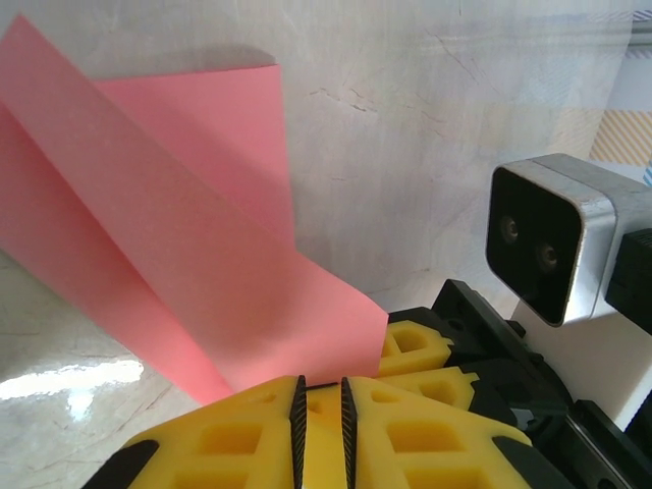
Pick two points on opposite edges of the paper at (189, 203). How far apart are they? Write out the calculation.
Actual span ~ 8.1 cm
Edges: (157, 369), (215, 72)
Span in pixels = sqrt((215 - 157)**2 + (369 - 72)**2) = 303 px
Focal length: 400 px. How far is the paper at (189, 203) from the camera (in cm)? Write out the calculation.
Distance from the camera = focal length * actual span / span in pixels = 400 * 8.1 / 303 = 10.7 cm
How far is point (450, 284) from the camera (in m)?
0.169
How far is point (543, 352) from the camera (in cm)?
14.7
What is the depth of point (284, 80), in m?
0.119
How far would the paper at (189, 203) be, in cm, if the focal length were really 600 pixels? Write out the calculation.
Distance from the camera = focal length * actual span / span in pixels = 600 * 8.1 / 303 = 16.0 cm
